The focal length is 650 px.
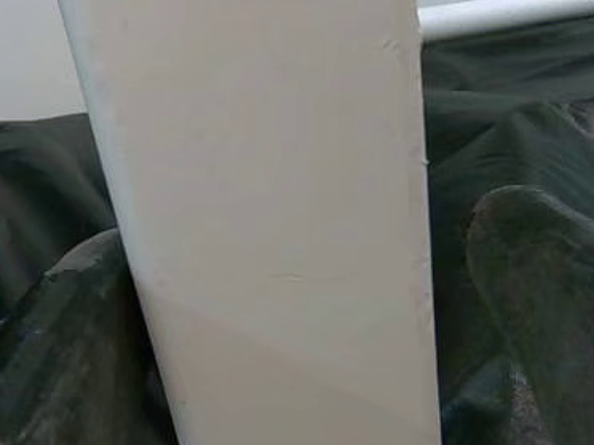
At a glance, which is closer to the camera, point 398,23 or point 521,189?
point 398,23

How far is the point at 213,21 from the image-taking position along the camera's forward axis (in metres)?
0.066

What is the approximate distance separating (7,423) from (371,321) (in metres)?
0.044

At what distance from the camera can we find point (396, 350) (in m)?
0.087

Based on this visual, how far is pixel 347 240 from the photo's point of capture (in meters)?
0.078

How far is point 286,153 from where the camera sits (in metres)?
0.073

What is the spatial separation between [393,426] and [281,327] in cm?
2.4

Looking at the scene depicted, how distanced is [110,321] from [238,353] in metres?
0.017

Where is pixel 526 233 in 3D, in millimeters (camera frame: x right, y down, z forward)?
(30, 1, 86)

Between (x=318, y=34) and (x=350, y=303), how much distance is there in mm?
34

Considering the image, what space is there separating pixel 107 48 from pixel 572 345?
6.1 cm

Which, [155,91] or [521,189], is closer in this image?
[155,91]

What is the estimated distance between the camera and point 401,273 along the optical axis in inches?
3.22

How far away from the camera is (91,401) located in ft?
0.225

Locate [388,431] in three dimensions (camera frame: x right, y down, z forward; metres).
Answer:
(0.013, 0.029, 0.094)

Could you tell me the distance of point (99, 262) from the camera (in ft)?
0.270

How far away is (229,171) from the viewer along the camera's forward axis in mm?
73

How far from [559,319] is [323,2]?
1.80 inches

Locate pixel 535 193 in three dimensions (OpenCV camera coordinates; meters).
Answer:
(0.033, -0.004, 0.093)

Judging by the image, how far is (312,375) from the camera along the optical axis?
0.088 m

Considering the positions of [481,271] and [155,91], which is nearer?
[155,91]
